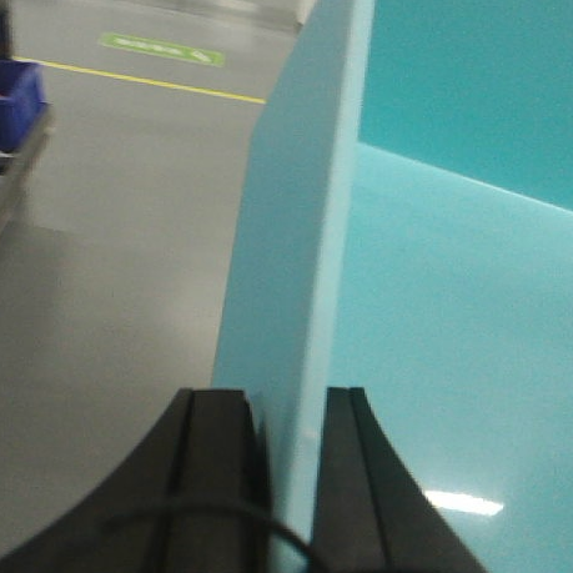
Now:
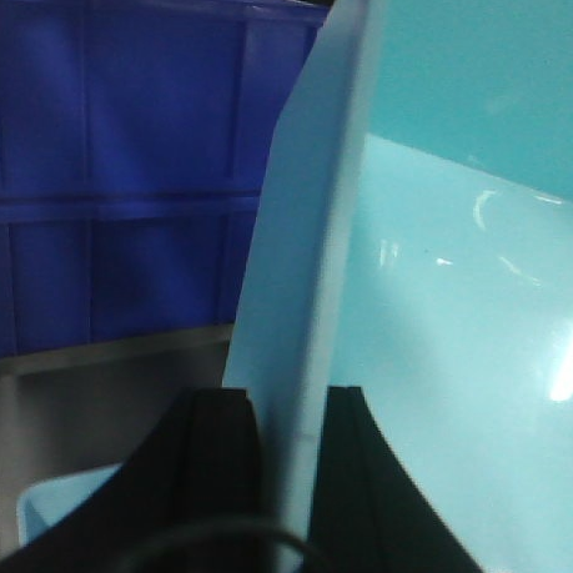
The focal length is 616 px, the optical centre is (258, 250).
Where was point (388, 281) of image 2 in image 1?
[373, 288]
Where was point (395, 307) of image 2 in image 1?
[379, 311]
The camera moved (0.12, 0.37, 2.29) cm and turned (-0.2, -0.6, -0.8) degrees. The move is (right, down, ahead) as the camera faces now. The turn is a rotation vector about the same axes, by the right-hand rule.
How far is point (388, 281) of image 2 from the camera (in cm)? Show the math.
Match in image 1: (373, 288)
Lens distortion: small
Without the rotation = (373, 288) rotated by (0.2, 0.6, 0.8) degrees = (379, 288)
Shift in x = 379 − 388 = -9 px, too small to triangulate
Depth by eye ≈ 22.4 cm
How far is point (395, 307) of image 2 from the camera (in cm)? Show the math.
Match in image 1: (379, 311)
Lens distortion: small
Without the rotation = (379, 311) rotated by (0.2, 0.6, 0.8) degrees = (385, 311)
Shift in x = 385 − 395 = -10 px
Pixels from centre = 385 − 258 = 127 px
Depth = (focal length × move right − pixels from centre × move ahead) ÷ shift = (616 × 0.12 − 127 × 2.29) ÷ (-10) = (73.92 − 290.83) ÷ (-10) = -216.91 ÷ (-10) = 21.7 cm
